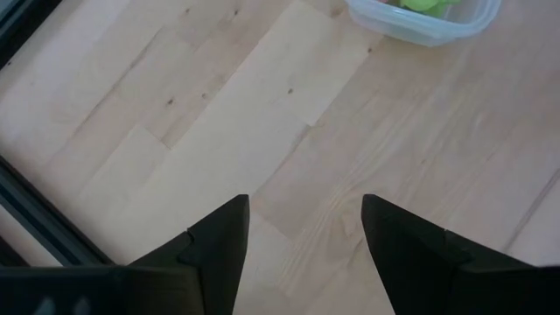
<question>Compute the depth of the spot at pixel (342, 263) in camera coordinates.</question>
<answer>approx. 24.1 centimeters</answer>
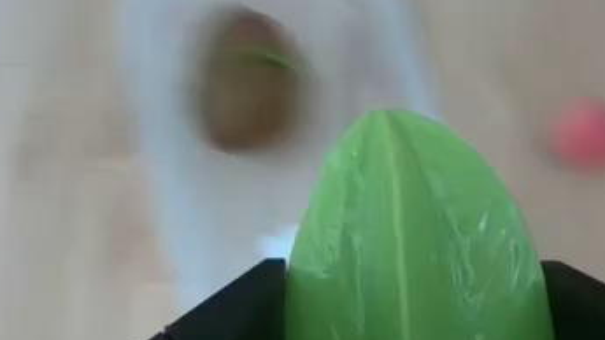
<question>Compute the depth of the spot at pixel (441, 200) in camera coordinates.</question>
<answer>approx. 9.7 centimeters</answer>
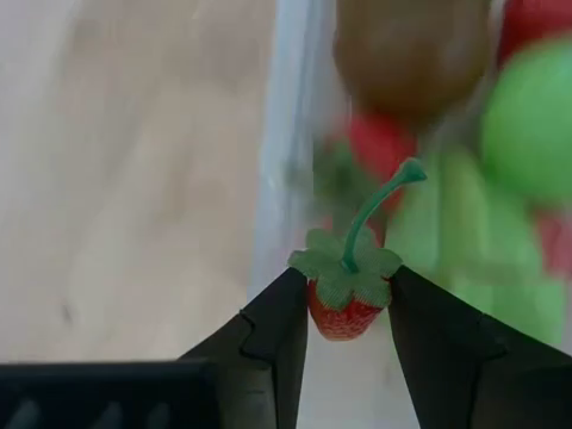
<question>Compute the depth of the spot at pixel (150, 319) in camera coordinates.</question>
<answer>approx. 16.8 centimeters</answer>
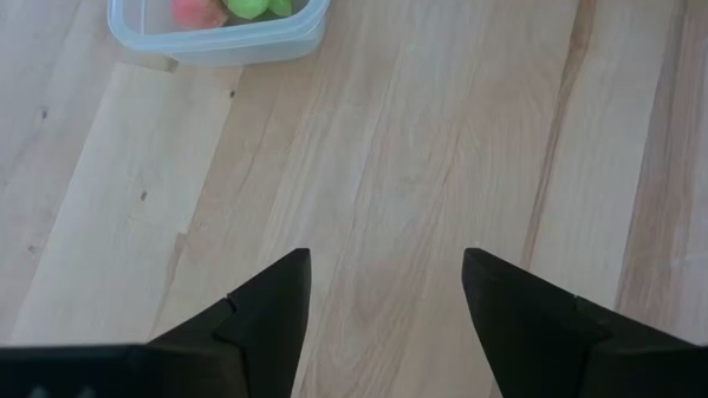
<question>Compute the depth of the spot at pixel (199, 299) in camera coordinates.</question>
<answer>approx. 22.1 centimeters</answer>
